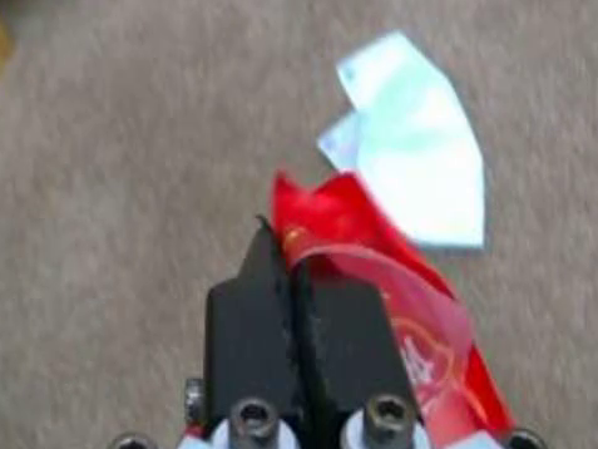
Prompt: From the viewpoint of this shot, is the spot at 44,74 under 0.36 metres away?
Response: No

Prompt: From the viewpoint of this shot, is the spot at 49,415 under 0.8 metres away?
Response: Yes

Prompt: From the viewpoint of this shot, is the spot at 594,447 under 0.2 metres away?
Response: No

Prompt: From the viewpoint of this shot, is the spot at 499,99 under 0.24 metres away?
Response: No

